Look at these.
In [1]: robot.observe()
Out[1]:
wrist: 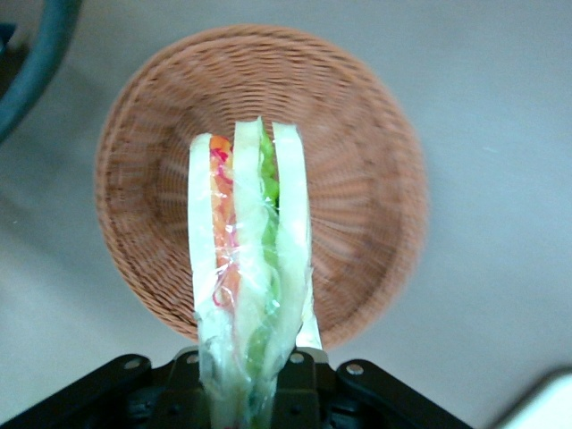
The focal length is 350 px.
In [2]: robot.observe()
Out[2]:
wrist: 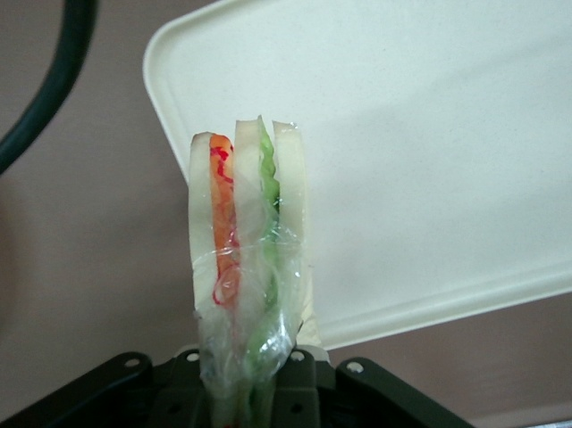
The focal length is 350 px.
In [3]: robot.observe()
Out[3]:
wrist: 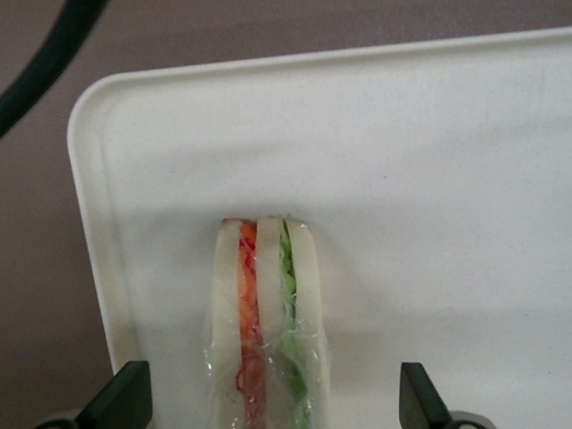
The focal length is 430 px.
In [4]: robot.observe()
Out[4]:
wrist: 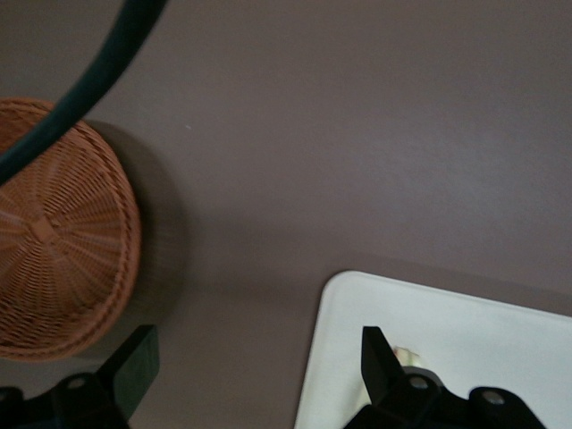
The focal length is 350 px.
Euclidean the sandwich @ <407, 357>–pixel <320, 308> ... 10.9 cm
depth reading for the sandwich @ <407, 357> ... 37.8 cm
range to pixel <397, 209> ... 37.0 cm
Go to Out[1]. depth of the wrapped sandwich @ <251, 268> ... 12.7 cm
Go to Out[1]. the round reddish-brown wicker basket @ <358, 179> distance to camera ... 31.5 cm
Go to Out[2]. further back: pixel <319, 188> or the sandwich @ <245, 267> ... pixel <319, 188>
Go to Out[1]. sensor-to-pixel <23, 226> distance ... 40.8 cm
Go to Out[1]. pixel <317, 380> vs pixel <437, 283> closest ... pixel <317, 380>
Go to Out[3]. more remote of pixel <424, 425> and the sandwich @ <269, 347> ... the sandwich @ <269, 347>
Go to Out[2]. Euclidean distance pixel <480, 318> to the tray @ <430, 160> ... 14.1 cm
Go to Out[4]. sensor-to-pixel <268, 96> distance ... 38.0 cm
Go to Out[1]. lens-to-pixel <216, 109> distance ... 32.2 cm
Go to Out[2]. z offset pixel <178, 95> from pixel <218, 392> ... 14.2 cm
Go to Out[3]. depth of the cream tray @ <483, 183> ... 20.6 cm
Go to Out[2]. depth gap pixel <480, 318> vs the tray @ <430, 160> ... 3.7 cm
